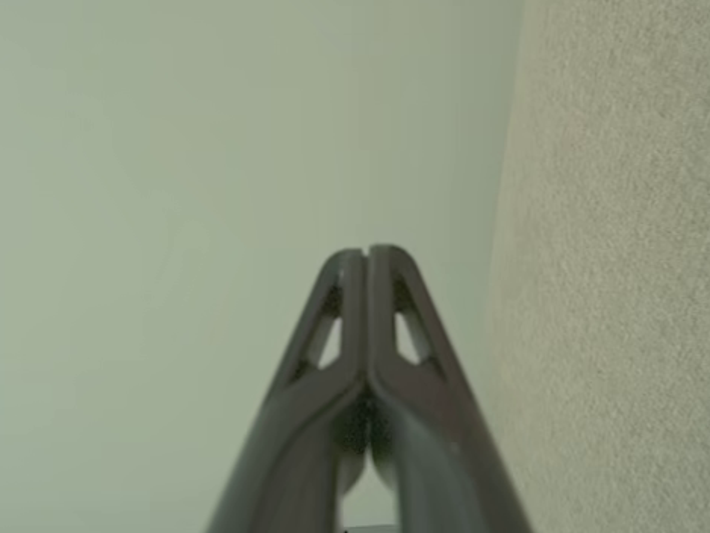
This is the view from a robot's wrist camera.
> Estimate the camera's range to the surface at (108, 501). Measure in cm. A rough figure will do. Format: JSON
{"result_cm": 117}
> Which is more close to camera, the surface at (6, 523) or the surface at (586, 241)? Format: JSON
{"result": "surface at (586, 241)"}
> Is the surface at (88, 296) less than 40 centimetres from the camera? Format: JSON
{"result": false}
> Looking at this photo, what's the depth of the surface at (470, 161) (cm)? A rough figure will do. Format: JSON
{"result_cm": 86}
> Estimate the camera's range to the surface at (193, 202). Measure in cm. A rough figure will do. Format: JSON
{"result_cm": 86}
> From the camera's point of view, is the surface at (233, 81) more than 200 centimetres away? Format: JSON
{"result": false}
